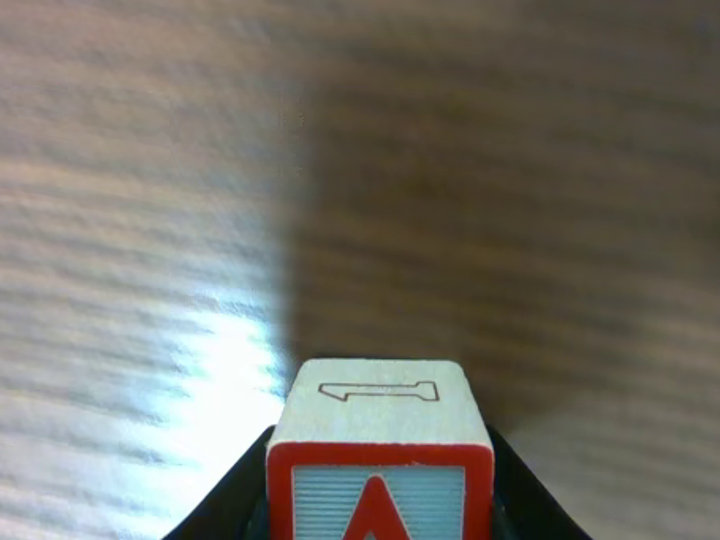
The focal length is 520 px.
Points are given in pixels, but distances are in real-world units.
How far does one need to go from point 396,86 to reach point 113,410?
0.083 m

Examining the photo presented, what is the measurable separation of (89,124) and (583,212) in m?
0.087

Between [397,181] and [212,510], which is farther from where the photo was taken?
[397,181]

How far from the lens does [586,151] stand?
8.4 centimetres

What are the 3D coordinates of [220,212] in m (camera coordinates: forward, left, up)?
(0.092, 0.025, 0.010)

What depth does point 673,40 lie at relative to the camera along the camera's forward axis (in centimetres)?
7.9

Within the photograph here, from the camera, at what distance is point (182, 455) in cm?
10.5

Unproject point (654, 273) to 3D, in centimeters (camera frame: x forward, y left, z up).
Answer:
(8.7, -5.1, -0.1)

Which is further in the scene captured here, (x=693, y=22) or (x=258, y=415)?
(x=258, y=415)

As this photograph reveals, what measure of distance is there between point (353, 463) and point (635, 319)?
5.7 centimetres

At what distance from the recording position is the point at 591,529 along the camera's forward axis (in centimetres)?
10.1

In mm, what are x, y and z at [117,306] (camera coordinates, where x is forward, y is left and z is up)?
(99, 46, -7)

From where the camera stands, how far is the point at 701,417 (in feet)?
0.305

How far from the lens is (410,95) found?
0.084 meters

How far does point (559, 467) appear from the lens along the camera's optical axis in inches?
3.87

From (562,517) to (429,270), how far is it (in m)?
0.044

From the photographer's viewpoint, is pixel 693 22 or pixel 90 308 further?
pixel 90 308

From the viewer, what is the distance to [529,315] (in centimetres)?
9.1

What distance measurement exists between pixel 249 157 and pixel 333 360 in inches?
1.53

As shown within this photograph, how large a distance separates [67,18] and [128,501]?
9.3 centimetres

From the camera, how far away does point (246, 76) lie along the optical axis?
8.6 centimetres
